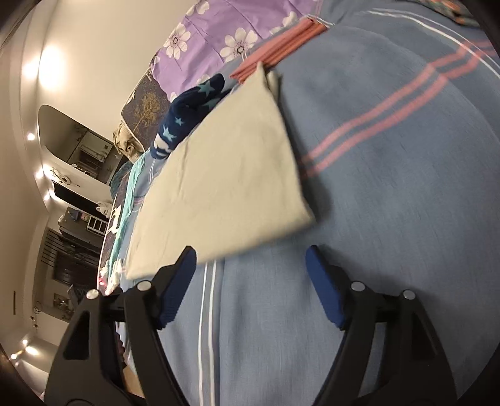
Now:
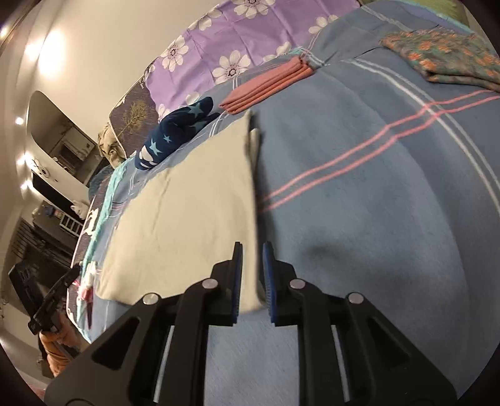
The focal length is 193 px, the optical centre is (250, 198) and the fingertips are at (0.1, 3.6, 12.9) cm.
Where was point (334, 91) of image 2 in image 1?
[358, 38]
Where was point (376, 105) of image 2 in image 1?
[410, 45]
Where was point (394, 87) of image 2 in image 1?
[423, 29]
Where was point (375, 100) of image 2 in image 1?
[407, 40]
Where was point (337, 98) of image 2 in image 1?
[364, 43]
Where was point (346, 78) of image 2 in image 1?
[367, 26]
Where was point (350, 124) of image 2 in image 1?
[387, 66]
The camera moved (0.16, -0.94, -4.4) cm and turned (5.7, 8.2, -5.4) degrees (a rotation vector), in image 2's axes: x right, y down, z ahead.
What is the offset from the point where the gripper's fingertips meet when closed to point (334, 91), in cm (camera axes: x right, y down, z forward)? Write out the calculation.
In image 1: (358, 38)
Lens distortion: too large to triangulate
Depth by eye ≈ 20.5 cm
Right of the camera ≈ 10.9 cm
Down from the camera ≈ -13.9 cm
From the fingertips = (right, down, depth) - fingertips = (10.9, -13.9, 20.5) - (0.1, 3.6, 12.9) = (10.8, -17.5, 7.6) cm
Between the fingers? no
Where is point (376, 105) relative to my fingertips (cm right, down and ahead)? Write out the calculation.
In image 1: (410, 45)
Lens distortion: too large to triangulate
Depth by eye ≈ 14.9 cm
Right of the camera ≈ 12.9 cm
Down from the camera ≈ -9.5 cm
From the fingertips = (right, down, depth) - fingertips = (12.9, -9.5, 14.9) - (0.1, 3.6, 12.9) = (12.8, -13.1, 2.0) cm
Between the fingers? no
